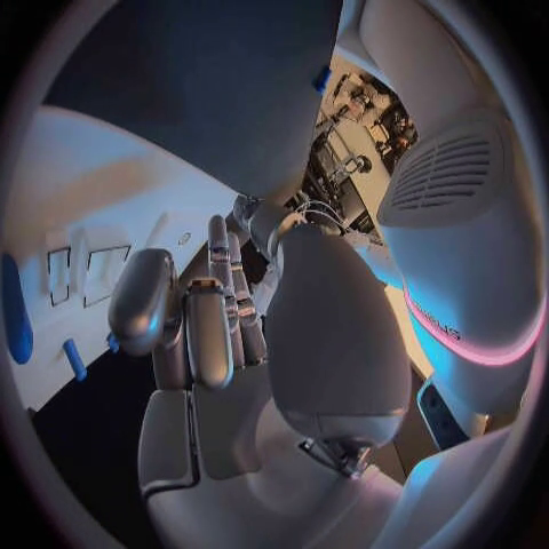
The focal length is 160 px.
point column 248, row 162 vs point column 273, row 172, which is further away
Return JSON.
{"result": "point column 273, row 172"}
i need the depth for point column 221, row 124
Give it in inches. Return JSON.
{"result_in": 4.3}
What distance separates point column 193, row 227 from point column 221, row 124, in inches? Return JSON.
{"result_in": 5.4}
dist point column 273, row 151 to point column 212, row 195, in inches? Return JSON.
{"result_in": 4.6}
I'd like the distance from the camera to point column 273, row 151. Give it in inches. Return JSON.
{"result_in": 8.9}
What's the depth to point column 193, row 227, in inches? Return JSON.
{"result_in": 8.5}
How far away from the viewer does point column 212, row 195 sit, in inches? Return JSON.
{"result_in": 7.6}
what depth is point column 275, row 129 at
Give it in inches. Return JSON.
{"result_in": 6.9}
